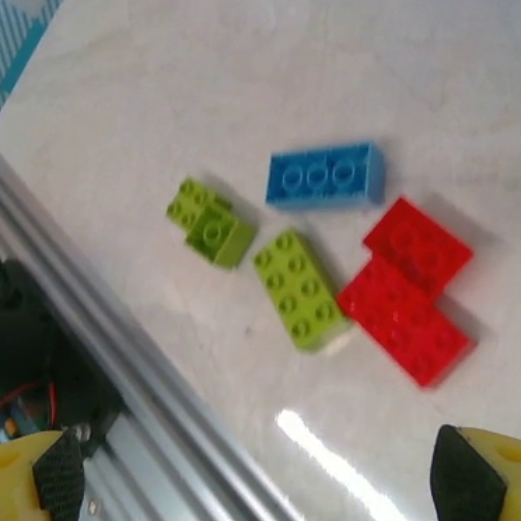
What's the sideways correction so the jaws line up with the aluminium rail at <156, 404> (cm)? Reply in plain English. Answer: 6.3 centimetres to the left or so.
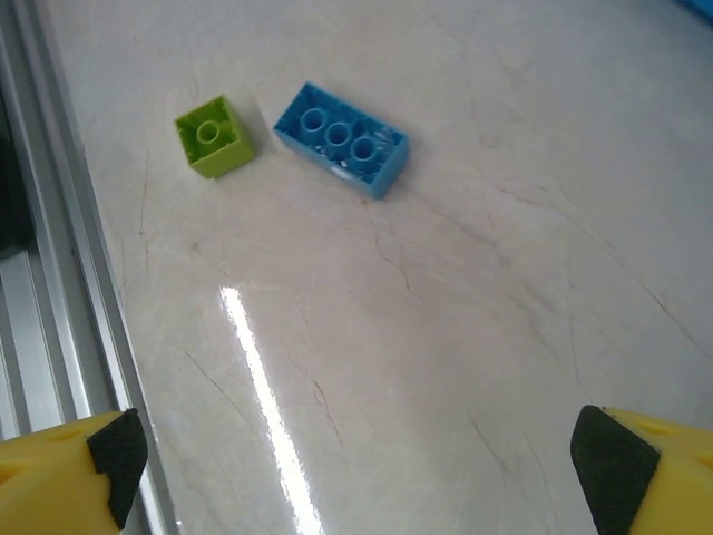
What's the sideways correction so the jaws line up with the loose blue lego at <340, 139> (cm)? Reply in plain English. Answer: 0.8 centimetres to the left or so.
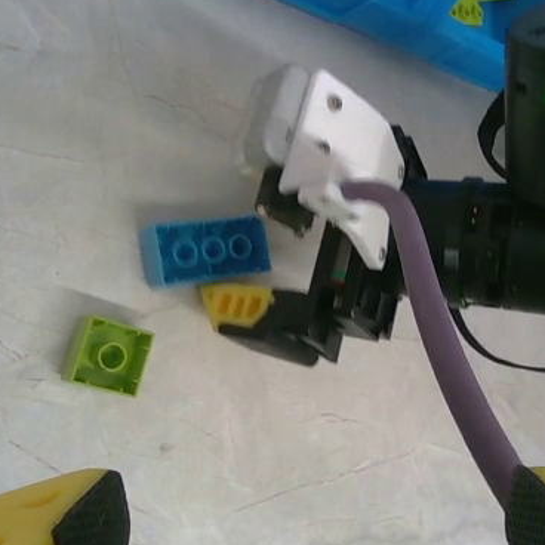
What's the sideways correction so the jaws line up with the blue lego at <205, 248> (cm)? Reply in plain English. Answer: 5.6 centimetres to the left or so.
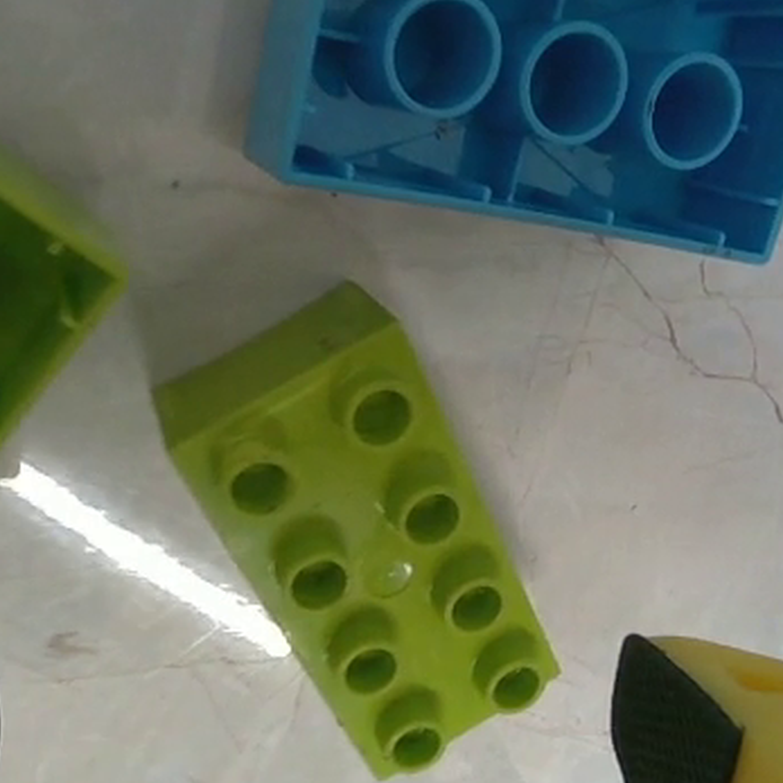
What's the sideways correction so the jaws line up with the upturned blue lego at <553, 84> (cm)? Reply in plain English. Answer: 2.9 centimetres to the right or so.
